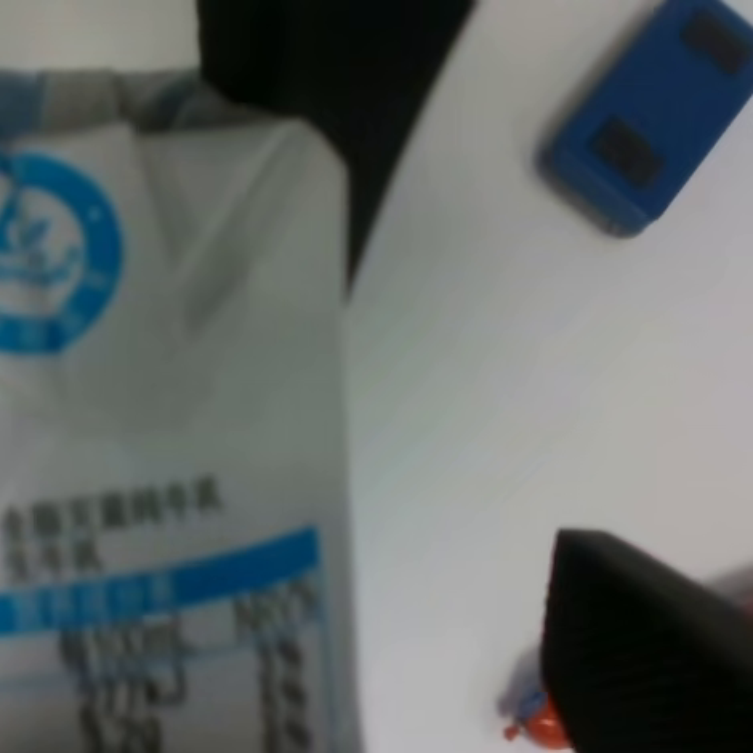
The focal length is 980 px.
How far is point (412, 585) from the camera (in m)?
0.368
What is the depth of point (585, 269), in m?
0.399
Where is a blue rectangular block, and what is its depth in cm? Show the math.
Pixel: (657, 104)
Endpoints: (605, 67), (707, 153)
Span in the image = sqrt((707 - 605)^2 + (153 - 67)^2) = 133 px
Real span: about 4.9 cm
Depth = focal length * real span / span in the image = 980 * 4.9 / 133 = 36.1 cm
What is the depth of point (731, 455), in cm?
39.2
